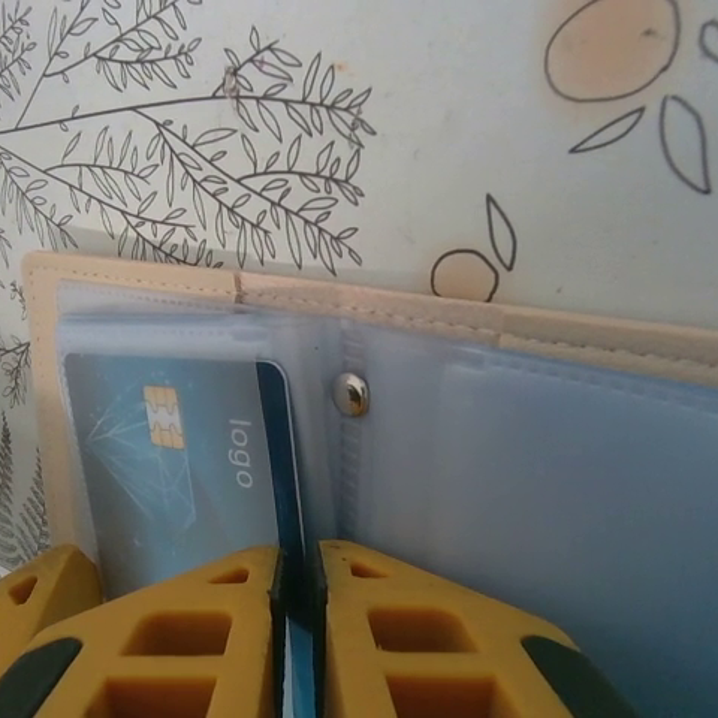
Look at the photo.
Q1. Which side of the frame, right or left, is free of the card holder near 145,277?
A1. Right

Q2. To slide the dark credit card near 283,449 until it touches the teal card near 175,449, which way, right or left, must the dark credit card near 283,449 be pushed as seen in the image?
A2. Left

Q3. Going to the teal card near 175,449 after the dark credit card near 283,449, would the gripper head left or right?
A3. Left

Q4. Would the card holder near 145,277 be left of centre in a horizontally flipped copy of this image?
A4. No

